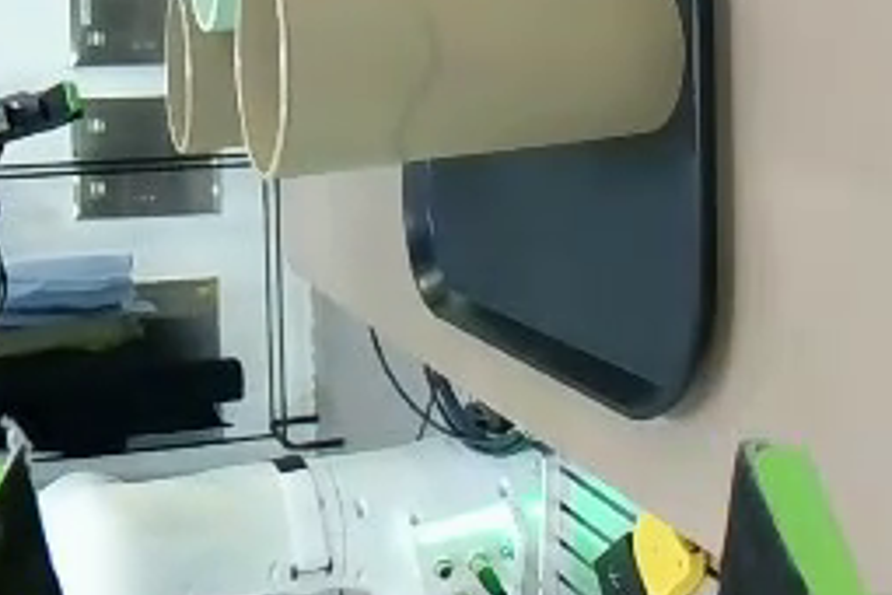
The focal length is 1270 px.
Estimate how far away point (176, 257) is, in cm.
425.2
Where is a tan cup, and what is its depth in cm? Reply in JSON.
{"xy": [379, 57], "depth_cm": 42.4}
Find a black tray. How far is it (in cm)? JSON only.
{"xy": [568, 253], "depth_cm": 56.7}
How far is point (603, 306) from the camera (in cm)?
53.8
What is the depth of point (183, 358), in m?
4.222
